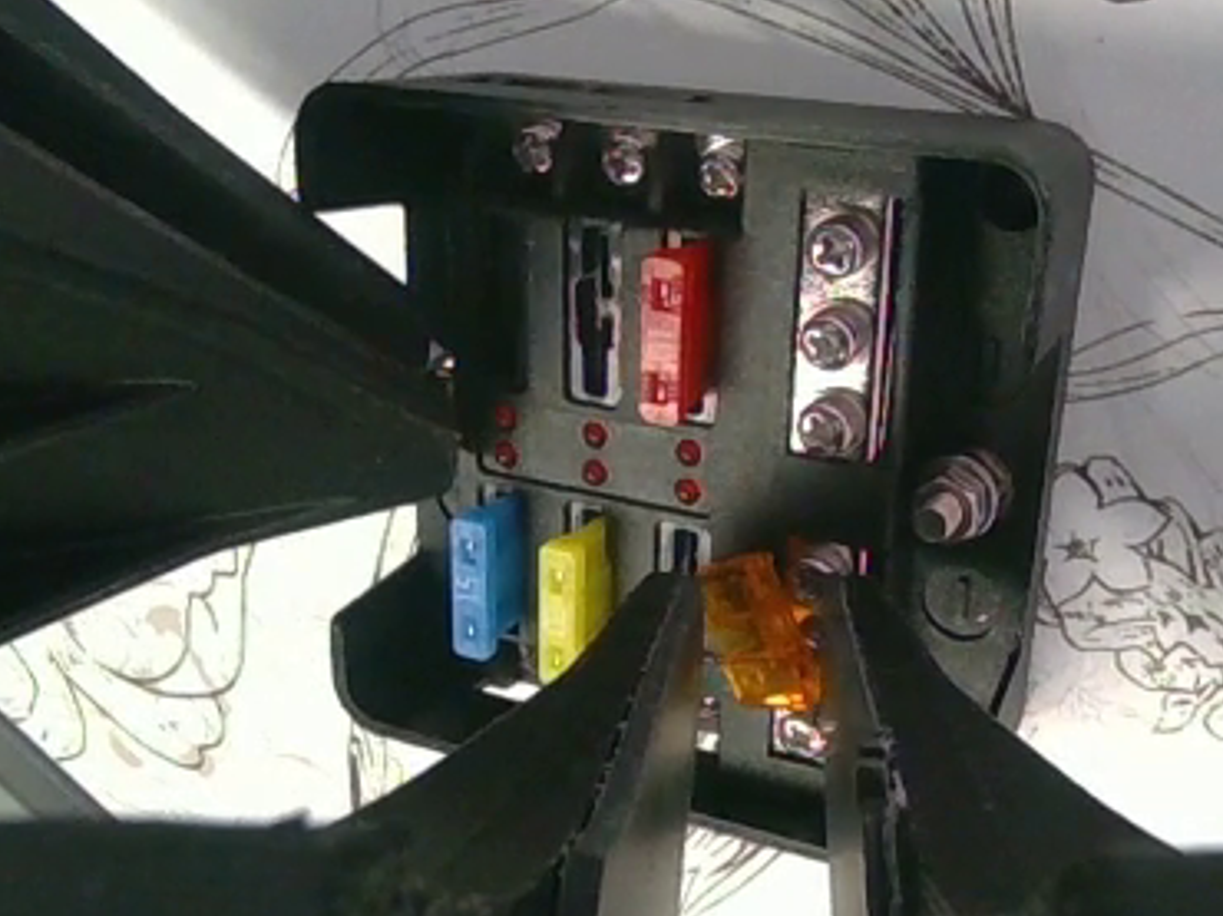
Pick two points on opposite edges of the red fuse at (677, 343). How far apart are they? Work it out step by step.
Actual size ≈ 2.0 cm
Opposite edges: (676, 425), (680, 246)
Apparent size = √((680 − 676)² + (425 − 246)²) = 179 px
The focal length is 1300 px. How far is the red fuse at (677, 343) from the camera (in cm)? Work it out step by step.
Depth = focal length × actual size / apparent size = 1300 × 2.0 / 179 = 14.5 cm
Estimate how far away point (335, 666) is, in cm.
17.4
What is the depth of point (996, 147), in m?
0.125
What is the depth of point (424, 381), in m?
0.150
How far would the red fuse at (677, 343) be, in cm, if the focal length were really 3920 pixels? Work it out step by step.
Depth = focal length × actual size / apparent size = 3920 × 2.0 / 179 = 43.8 cm
